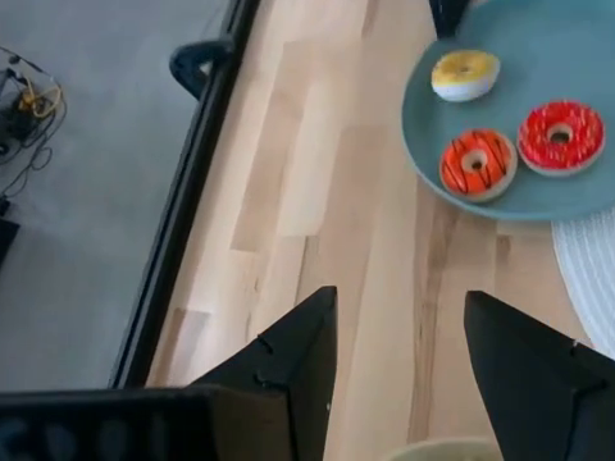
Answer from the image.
Which direction, right or left as seen in the image, should the mini red donut at x=563, y=127 be nudged to get it farther from the yellow mini donut at x=465, y=69?
Answer:
right
Turn the picture a full 360 degrees. Is the yellow mini donut at x=465, y=69 now to the left or right of the mini red donut at x=563, y=127?
Answer:
left
